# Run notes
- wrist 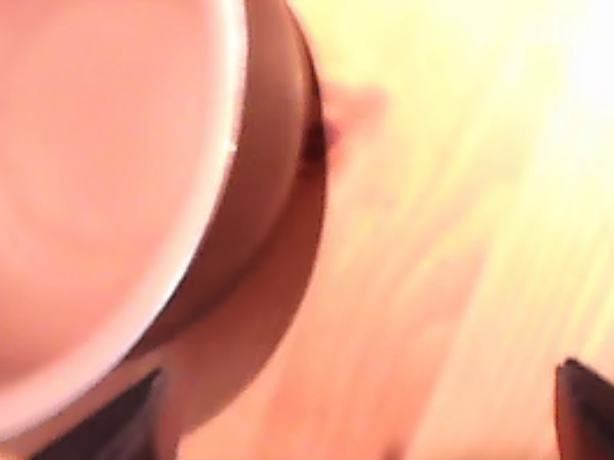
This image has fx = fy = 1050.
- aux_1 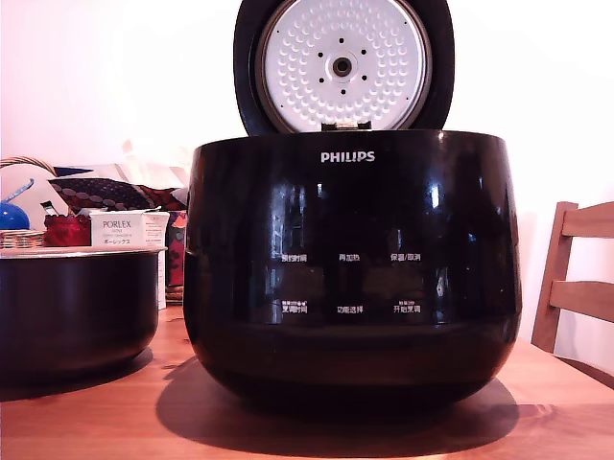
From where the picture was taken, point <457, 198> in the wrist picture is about 32.6 centimetres away.
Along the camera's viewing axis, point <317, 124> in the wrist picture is 34.1 centimetres out.
